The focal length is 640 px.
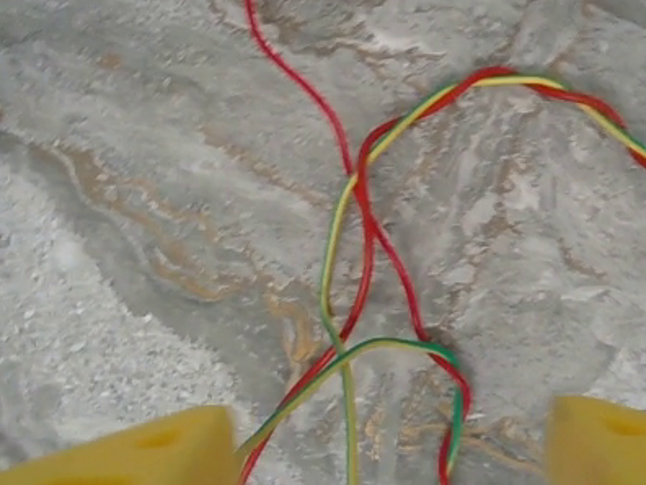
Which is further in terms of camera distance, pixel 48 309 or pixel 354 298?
pixel 48 309

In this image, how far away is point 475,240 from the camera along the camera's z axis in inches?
8.71

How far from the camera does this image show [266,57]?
0.758 ft

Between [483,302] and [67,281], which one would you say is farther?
[67,281]

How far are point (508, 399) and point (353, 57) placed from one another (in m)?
0.133

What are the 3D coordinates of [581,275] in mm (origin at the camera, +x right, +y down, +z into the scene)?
(90, 11, 215)

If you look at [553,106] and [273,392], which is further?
[273,392]

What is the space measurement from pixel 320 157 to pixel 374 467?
0.112 meters

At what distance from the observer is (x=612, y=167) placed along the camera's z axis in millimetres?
211

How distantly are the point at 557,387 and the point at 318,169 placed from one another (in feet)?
0.372

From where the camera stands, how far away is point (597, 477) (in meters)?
0.073

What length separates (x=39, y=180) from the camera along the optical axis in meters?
0.250

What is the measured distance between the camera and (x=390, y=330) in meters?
0.229

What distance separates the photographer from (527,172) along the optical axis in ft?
0.709

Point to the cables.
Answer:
[358,190]

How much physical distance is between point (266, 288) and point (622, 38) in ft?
0.505

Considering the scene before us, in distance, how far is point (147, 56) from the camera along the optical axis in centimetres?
23.9

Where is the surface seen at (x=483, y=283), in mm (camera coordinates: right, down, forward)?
(57, 14, 222)
